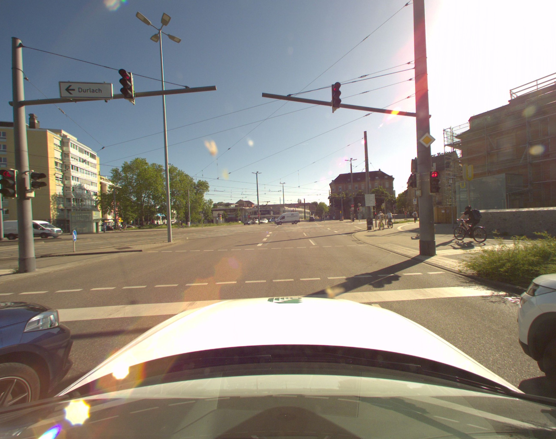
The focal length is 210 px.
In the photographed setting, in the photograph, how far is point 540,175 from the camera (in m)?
19.8

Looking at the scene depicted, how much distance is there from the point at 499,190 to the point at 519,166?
31.6 feet

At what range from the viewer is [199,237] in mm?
18342

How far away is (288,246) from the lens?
1160 centimetres

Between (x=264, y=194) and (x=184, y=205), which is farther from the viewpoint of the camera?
(x=184, y=205)

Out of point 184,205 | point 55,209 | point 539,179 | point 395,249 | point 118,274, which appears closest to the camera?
point 118,274

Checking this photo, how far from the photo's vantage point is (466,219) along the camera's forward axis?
10.6m

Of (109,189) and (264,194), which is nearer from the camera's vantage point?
(264,194)

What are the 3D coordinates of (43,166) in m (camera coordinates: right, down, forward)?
(-52.35, -11.16, 45.71)

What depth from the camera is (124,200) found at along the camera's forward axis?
64483mm

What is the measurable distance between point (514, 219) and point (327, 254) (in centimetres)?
1072

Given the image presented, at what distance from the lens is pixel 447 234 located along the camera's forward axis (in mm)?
12996

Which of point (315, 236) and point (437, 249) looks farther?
point (315, 236)

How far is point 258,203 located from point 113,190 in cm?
3559

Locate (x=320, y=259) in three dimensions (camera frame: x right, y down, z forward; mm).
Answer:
(1436, 1503, 7691)

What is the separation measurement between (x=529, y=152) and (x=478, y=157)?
4.50 metres

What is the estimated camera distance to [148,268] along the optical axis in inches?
264

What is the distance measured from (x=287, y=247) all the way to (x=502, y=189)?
1908 cm

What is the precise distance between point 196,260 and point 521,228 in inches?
627

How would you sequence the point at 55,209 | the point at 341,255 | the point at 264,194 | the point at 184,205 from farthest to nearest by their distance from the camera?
the point at 184,205 > the point at 55,209 > the point at 264,194 > the point at 341,255

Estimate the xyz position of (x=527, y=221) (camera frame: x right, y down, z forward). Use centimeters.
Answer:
(1243, 17, 1053)

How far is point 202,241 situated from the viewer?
1485cm

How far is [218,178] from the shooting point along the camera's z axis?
801 inches
